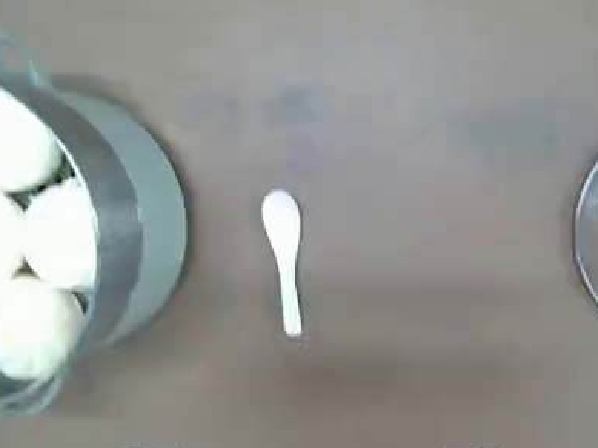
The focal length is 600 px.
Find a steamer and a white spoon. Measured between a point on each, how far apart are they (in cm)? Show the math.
Steamer: at (134, 233), depth ≈ 44.7 cm
White spoon: at (283, 257), depth ≈ 59.5 cm
Difference across the image ≈ 9.7 cm
Depth difference = 59.5 - 44.7 = 14.8 cm
Total distance = sqrt(difference across the image^2 + depth difference^2) = sqrt(9.7^2 + 14.8^2) = 17.7 cm
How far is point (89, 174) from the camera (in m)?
0.39
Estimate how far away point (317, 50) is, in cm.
56.7
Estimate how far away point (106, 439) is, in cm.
63.9
